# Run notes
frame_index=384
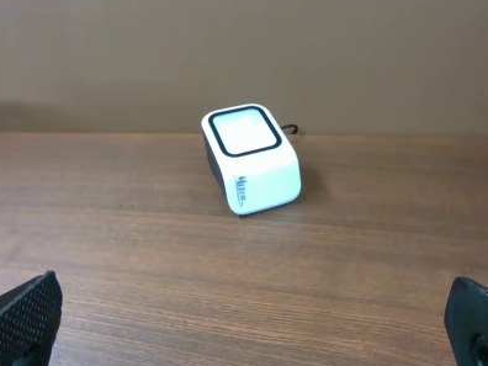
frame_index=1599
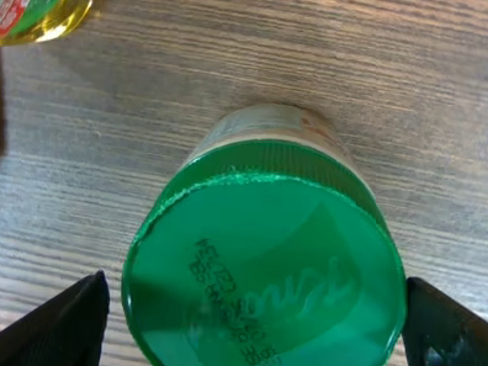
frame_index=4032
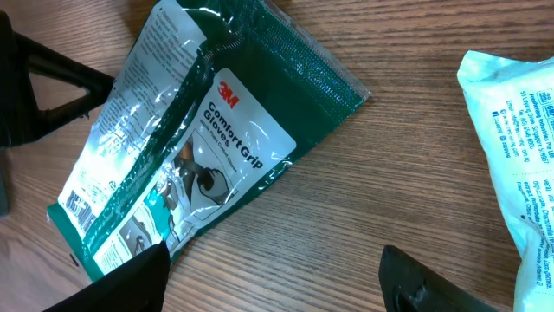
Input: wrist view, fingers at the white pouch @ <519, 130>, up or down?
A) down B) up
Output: B)
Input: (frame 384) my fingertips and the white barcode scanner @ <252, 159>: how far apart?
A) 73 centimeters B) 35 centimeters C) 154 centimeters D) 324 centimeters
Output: B)
